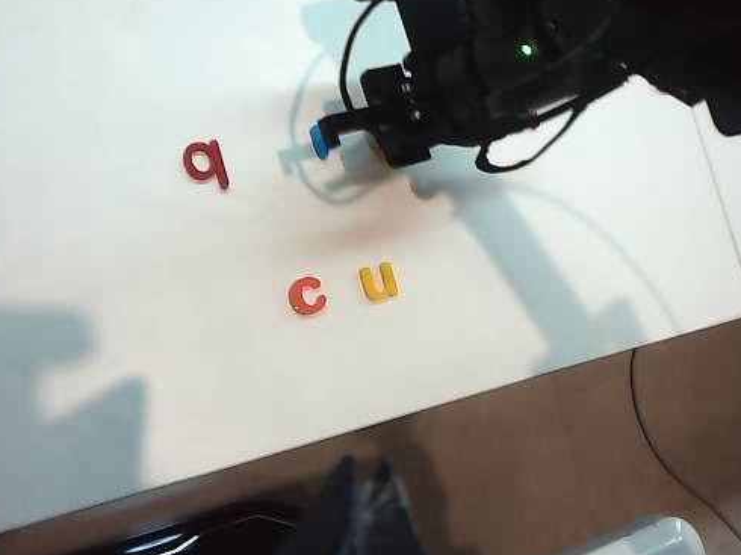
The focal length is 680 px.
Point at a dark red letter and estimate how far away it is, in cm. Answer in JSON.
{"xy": [217, 170], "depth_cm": 43.2}
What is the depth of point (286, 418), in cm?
41.3
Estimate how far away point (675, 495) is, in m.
1.41
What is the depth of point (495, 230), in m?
0.51
